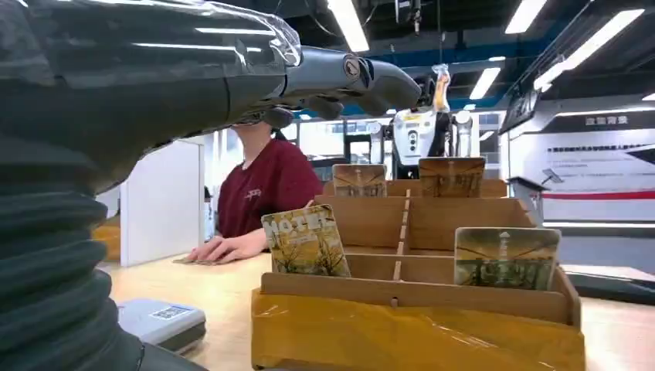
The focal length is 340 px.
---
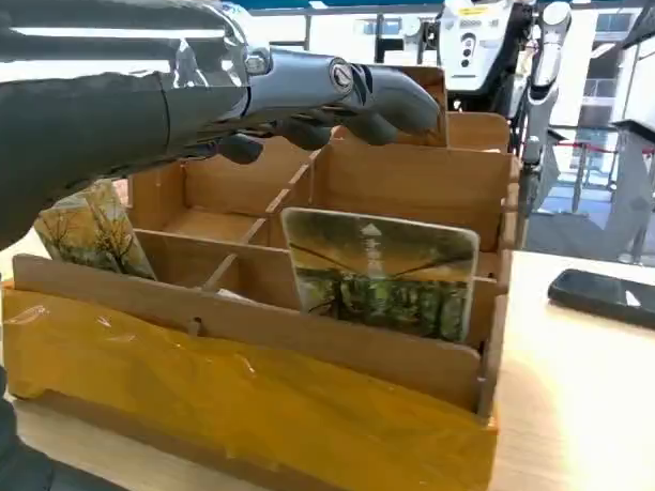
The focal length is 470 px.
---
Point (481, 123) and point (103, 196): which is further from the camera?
point (481, 123)
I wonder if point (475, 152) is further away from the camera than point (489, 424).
yes
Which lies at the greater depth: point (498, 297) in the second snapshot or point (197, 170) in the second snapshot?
point (197, 170) in the second snapshot
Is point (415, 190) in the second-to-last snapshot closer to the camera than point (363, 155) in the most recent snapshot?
no
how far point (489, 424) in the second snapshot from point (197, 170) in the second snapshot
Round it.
~22 centimeters
